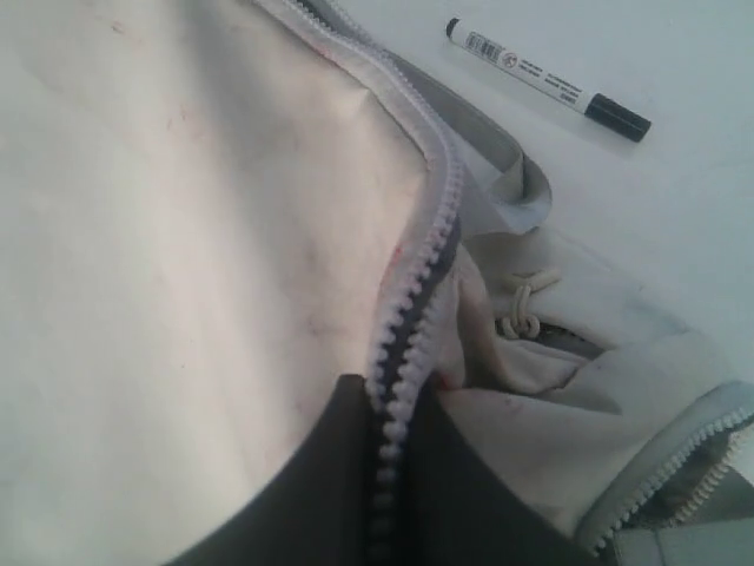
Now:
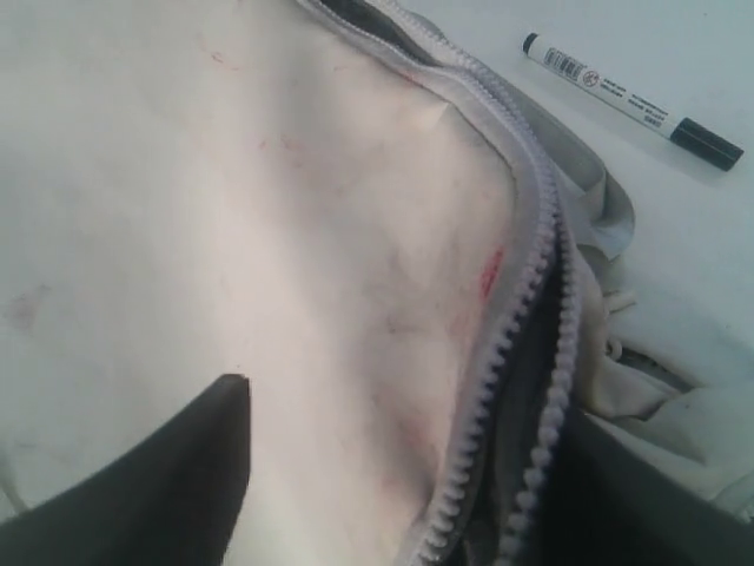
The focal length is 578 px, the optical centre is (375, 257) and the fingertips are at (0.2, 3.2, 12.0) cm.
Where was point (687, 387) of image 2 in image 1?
[598, 351]
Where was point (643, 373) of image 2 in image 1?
[551, 348]
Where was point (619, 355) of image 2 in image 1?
[537, 332]
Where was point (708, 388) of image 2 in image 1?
[618, 349]
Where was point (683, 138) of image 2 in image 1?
[597, 113]
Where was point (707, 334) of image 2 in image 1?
[619, 298]
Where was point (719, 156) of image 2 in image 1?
[629, 128]
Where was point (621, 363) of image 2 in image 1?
[534, 341]
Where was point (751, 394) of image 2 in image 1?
[658, 349]
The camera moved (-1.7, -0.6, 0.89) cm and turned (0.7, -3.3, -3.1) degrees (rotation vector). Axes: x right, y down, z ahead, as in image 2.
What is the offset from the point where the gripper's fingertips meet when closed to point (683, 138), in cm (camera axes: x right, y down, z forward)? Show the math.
Same point in image 1: (597, 113)
Lens distortion: small
With the camera's turn undone = (597, 113) rotated by (-0.7, 3.3, 3.1) degrees = (643, 130)
Disparity in x = 643 - 683 = -40 px
Pixels from centre = 643 - 375 = 268 px
Depth = (focal length * move right - pixels from centre * move ahead) / disparity = (578 * (-1.7) - 268 * 0.89) / (-40) = (-982.6 - 238.52) / (-40) = -1221.12 / (-40) = 30.5 cm
Right of the camera ≈ 16.1 cm
Down from the camera ≈ -6.2 cm
From the fingertips = (right, down, depth) - fingertips = (16.1, -6.2, 30.5) - (0.2, 3.2, 12.0) = (15.9, -9.4, 18.5) cm
Between the fingers? no
